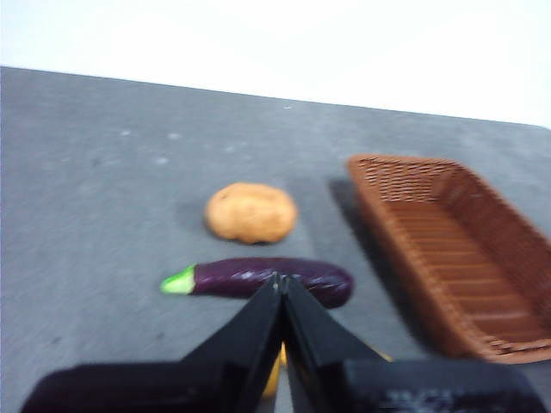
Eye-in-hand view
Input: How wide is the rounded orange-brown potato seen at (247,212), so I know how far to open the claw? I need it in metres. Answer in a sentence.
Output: The rounded orange-brown potato seen at (247,212) has a width of 0.062 m.
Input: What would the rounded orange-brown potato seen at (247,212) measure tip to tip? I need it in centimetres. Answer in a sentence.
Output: Physically, the rounded orange-brown potato seen at (247,212) is about 9.4 cm in length.
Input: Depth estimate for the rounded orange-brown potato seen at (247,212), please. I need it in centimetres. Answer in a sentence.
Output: The camera sees the rounded orange-brown potato seen at (247,212) at a depth of 38.8 cm.
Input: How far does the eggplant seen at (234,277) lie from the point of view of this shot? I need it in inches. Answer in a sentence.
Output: The distance between the lens and the eggplant seen at (234,277) is 13.3 in.
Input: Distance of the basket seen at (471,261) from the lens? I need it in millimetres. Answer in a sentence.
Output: From the viewpoint of this photo, the basket seen at (471,261) is 466 mm away.
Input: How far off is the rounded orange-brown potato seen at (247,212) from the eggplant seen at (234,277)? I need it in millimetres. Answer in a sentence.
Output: The segment joining the eggplant seen at (234,277) and the rounded orange-brown potato seen at (247,212) has a length of 75 mm.
